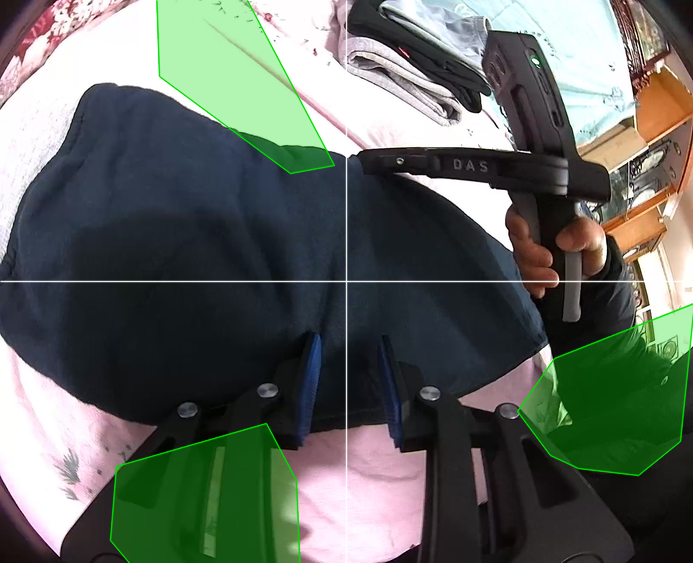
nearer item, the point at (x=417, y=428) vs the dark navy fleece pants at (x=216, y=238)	The point at (x=417, y=428).
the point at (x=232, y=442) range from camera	5.4 cm.
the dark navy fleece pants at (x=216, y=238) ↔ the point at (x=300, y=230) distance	4.4 cm.
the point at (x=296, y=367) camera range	9.3 cm.
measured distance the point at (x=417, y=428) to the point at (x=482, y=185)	43.0 cm.
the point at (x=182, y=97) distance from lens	13.3 cm.
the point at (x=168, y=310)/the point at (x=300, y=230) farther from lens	The point at (x=300, y=230).
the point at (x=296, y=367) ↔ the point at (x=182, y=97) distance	19.6 cm.
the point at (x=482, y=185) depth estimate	38.8 cm.
